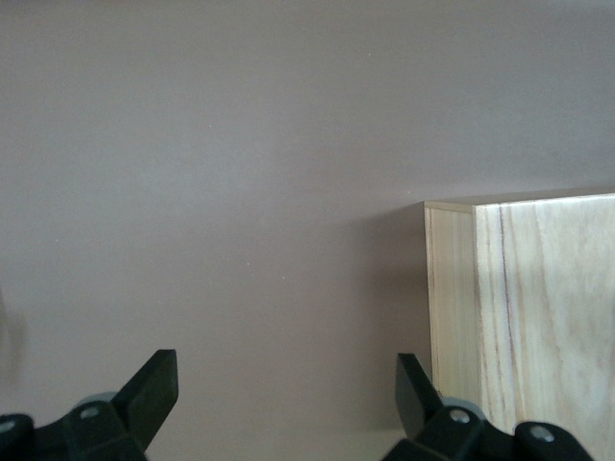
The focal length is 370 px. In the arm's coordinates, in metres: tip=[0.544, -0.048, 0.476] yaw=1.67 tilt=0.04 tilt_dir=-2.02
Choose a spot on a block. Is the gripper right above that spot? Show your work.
Block: pixel (522, 264)
Going straight down, the gripper lands at: (314, 251)
Gap right in the image ≈ 0.246 m
Gap up in the image ≈ 0.006 m (measured in the arm's xy plane; from this camera angle, the point appears below the landing spot)
Image right, in the arm's axes = (cos(yaw), sin(yaw)) = (cos(1.67), sin(1.67)) = (-0.099, 0.995)
Image up, in the arm's axes = (-sin(yaw), cos(yaw)) = (-0.995, -0.099)
Move = gap right × image right + gap up × image up = 0.246 × (-0.099, 0.995) + 0.006 × (-0.995, -0.099) = (-0.030, 0.244) m
Goal = tip + move = (0.544, -0.048) + (-0.030, 0.244) = (0.514, 0.196) m
Length of the move = √((-0.030)² + 0.244²) = 0.246 m
Lined up (within 0.02 m)? 0.246 ≥ 0.02, so no
